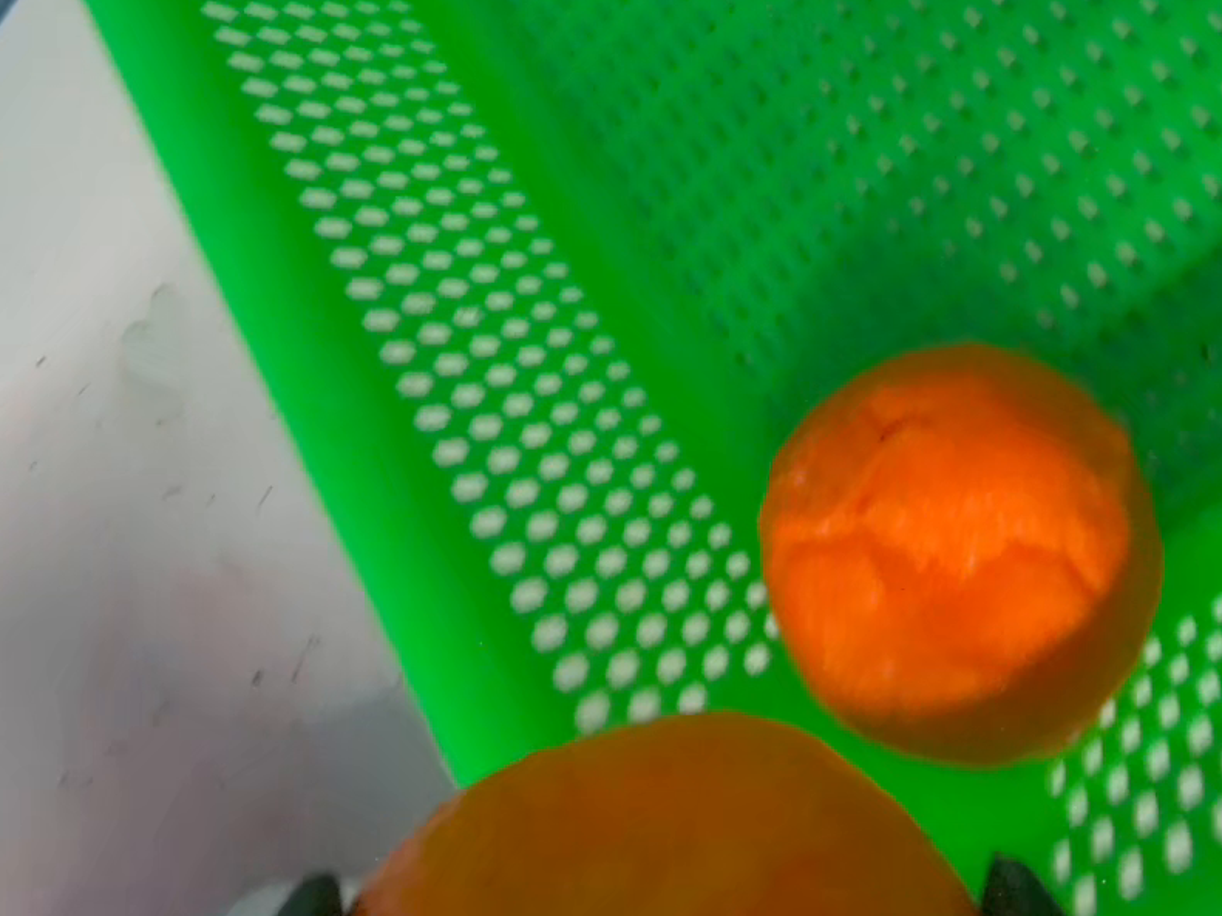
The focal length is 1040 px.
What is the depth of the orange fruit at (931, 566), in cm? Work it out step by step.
Actual span ≈ 6.6 cm
Edge pixels: (774, 609), (1151, 506)
Apparent span = sqrt((1151 - 774)^2 + (609 - 506)^2) = 391 px
Depth = focal length * actual span / apparent span = 1040 * 6.6 / 391 = 17.6 cm
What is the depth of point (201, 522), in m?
0.34
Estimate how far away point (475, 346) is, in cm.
21.7
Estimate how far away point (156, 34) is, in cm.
21.7
